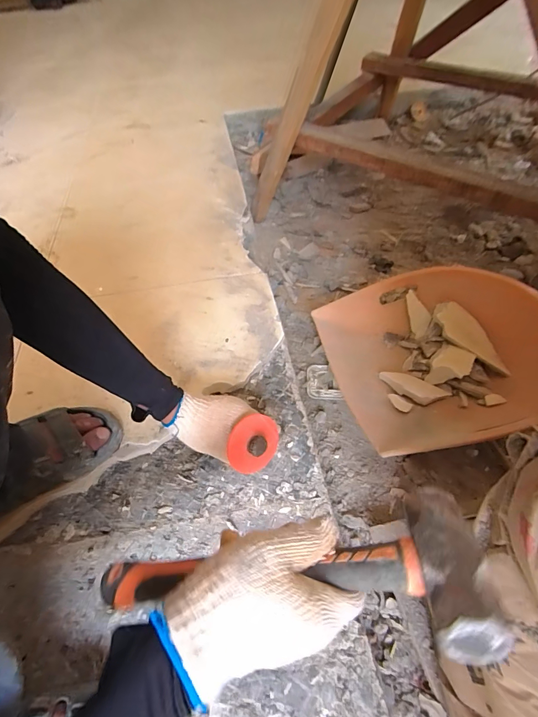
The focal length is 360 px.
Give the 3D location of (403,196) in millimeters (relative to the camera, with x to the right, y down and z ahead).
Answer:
(451, -535, 1252)

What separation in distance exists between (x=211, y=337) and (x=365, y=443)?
13.51 inches

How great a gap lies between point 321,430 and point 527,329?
0.449 metres

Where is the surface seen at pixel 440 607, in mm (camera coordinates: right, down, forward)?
(98, 142, 192)

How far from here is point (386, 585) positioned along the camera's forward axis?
223mm

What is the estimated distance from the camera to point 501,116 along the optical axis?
166.7cm

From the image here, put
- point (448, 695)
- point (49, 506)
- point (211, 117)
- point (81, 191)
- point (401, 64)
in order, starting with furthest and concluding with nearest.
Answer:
point (211, 117) → point (401, 64) → point (81, 191) → point (49, 506) → point (448, 695)

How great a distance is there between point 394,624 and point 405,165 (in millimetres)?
956

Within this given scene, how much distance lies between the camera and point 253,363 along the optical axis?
628 millimetres

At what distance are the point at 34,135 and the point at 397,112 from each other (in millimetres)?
1463

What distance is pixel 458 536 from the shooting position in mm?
222

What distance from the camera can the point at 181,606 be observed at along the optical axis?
0.201 m

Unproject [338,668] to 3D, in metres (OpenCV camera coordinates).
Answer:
(0.076, 0.340, 0.362)

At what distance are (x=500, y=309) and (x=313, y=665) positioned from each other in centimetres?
70.3

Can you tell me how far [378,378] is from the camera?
697mm

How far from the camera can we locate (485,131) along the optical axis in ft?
4.682

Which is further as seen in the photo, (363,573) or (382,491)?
(382,491)

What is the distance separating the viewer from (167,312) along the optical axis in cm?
72.0

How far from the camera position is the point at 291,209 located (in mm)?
1219

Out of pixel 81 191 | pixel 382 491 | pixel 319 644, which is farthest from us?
pixel 81 191

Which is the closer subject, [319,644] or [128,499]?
[319,644]

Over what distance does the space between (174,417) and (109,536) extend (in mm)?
190

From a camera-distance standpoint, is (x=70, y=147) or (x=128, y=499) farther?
(x=70, y=147)
